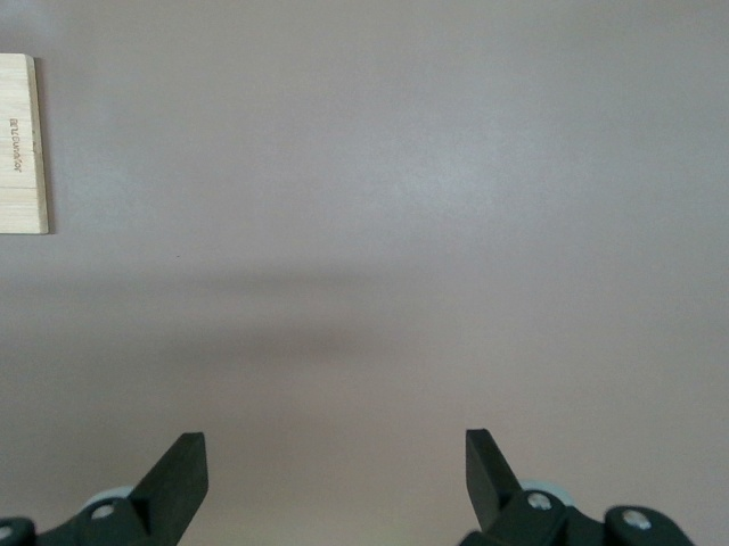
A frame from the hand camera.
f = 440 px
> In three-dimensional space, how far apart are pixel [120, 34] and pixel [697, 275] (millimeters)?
around 858 millimeters
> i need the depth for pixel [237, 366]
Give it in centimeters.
around 64.7 centimeters
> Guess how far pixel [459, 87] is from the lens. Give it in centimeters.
around 58.4 centimeters
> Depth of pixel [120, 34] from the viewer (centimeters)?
around 58.5 centimeters
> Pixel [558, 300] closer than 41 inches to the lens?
yes
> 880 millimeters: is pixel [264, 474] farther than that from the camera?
no
